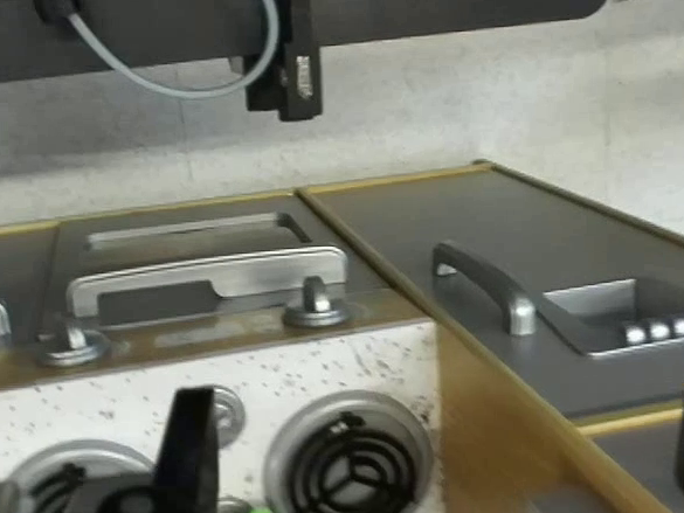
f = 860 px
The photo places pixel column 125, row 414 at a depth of 0.604 m.
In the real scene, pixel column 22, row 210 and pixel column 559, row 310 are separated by 0.734 m, point to point.
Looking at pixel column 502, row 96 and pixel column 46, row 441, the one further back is pixel column 502, row 96.
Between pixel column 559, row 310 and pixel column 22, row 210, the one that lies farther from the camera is pixel column 22, row 210.
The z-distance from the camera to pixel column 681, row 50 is 1.268 m.
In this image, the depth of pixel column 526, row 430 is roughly 0.533 m.
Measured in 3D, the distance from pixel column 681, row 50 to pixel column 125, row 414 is 1.005 m.
